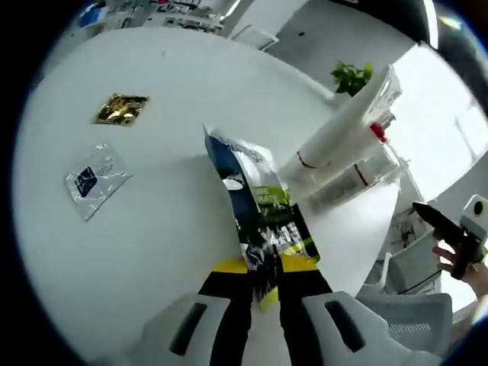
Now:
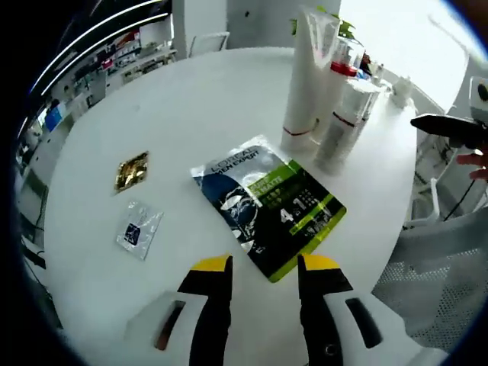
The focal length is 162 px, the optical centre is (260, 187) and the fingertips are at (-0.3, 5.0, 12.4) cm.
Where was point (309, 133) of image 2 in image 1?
[316, 170]
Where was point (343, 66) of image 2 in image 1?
[380, 130]
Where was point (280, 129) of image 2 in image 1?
[292, 153]
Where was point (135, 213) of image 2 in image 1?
[100, 157]
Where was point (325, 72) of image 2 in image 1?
[365, 128]
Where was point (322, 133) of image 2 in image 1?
[331, 177]
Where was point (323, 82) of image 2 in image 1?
[357, 134]
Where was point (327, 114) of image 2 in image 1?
[343, 163]
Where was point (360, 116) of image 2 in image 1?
[376, 180]
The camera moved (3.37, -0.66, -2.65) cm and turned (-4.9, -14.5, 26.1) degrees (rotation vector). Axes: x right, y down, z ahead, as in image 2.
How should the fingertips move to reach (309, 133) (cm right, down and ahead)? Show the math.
Same point in image 1: (316, 170)
Lens distortion: small
Corrected for the turn = (316, 170) rotated by (4.9, 14.5, -26.1) degrees = (348, 117)
Parallax in x = 348 - 309 = 39 px
Pixels from centre = 348 - 260 = 88 px
Depth = (focal length * move right - pixels from centre * move ahead) / parallax = (162 * 3.37 - 88 * (-2.65)) / 39 = (545.94 - (-233.2)) / 39 = 779.14 / 39 = 20.0 cm
Right of the camera ~ 6.6 cm
Down from the camera ~ -7.2 cm
Offset = (right, down, depth) - fingertips = (6.6, -7.2, 20.0) - (-0.3, 5.0, 12.4) = (6.9, -12.2, 7.6) cm
Would the fingertips close on that exact spot? no
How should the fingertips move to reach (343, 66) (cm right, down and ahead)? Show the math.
Same point in image 1: (380, 130)
Lens distortion: too large to triangulate
Estimated depth ~ 13.0 cm
Right of the camera ~ 9.7 cm
Down from the camera ~ -14.0 cm
Offset = (right, down, depth) - fingertips = (9.7, -14.0, 13.0) - (-0.3, 5.0, 12.4) = (10.0, -19.0, 0.6) cm
Would the fingertips close on that exact spot? no
